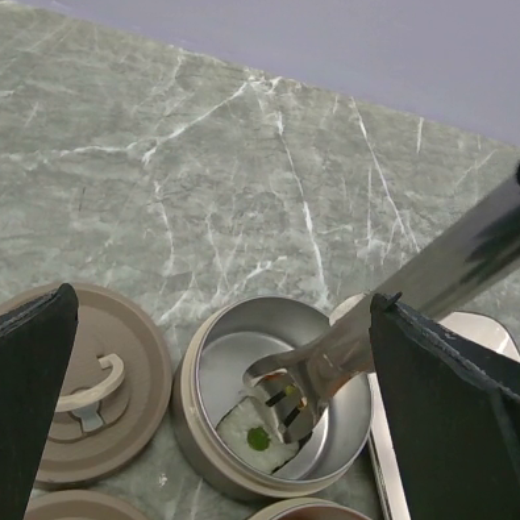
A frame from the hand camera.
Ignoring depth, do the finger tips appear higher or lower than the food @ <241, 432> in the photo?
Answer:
Higher
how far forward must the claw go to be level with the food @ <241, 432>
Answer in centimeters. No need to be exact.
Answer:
2 centimeters
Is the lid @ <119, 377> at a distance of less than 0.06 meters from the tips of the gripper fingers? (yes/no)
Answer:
No
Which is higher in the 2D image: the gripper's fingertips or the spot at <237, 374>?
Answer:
The gripper's fingertips
